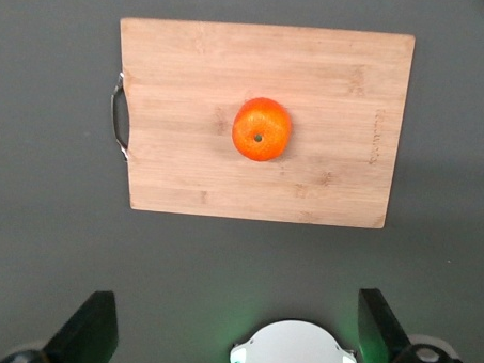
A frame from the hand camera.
1. One statement says the wooden cutting board @ (339, 80) is right of the image centre; another says it is left. Which should be accepted, the first or the second?
The first
2. If a marble started at the wooden cutting board @ (339, 80) and rolled straight toward the right edge of the photo, would it cross the photo's centre line?
No
